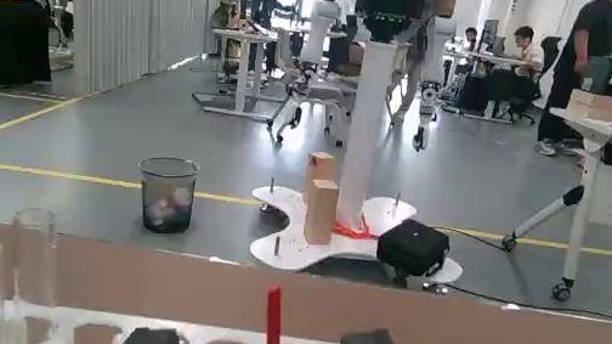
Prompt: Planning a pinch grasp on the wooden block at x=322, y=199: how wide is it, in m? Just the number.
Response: 0.116

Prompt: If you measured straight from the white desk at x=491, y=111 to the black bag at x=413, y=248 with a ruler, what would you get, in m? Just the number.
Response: 5.242

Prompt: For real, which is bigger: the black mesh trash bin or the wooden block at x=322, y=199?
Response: black mesh trash bin

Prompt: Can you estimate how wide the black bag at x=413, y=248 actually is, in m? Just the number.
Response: 0.256

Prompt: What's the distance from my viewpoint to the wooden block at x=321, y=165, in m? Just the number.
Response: 2.177

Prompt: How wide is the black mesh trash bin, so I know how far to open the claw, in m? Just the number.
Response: 0.214

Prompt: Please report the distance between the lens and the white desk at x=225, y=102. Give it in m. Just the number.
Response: 4.954

